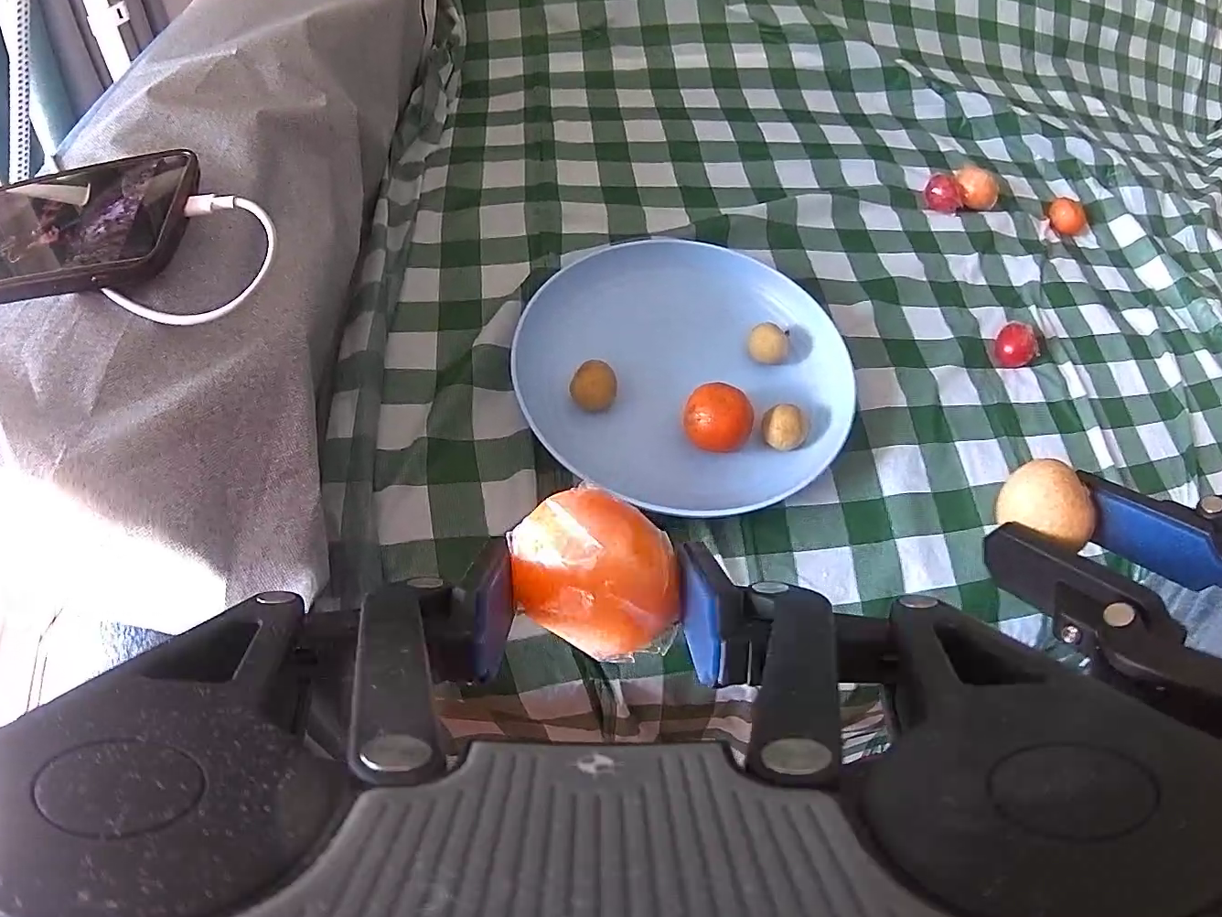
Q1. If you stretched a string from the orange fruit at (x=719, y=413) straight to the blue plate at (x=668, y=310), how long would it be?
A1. Around 0.100 m, point to point.

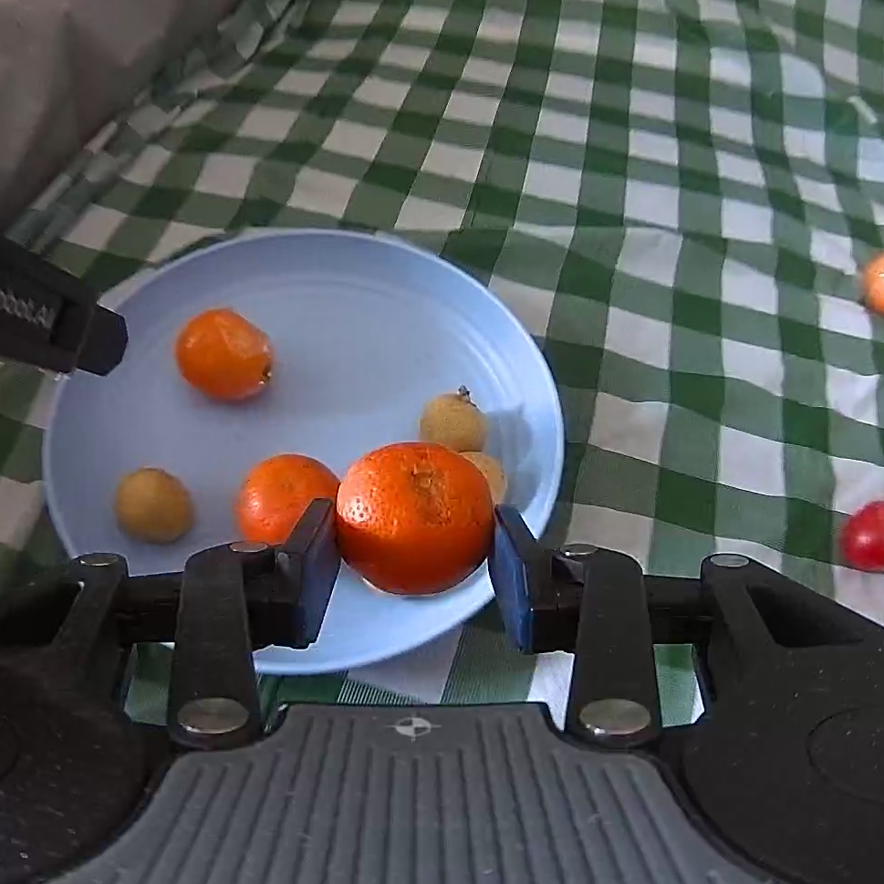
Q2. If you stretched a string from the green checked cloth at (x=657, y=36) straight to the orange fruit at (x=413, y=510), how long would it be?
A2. Around 0.482 m, point to point.

